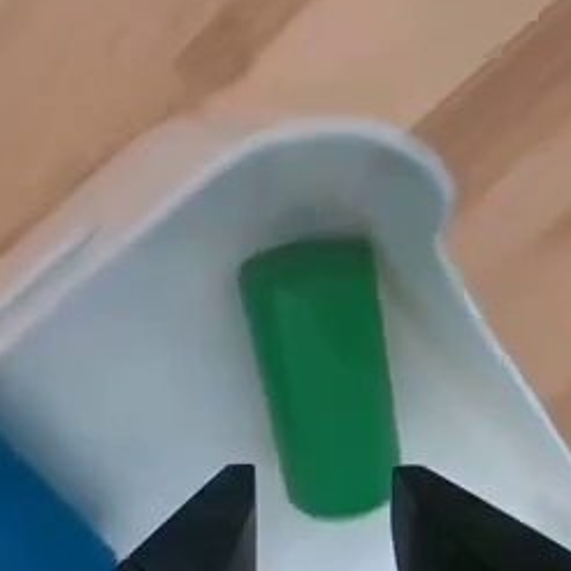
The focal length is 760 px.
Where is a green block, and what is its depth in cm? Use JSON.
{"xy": [316, 400], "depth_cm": 16.9}
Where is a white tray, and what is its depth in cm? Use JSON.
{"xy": [497, 437], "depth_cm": 22.3}
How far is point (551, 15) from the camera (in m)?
0.169
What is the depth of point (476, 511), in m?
0.086
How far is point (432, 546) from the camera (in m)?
0.086
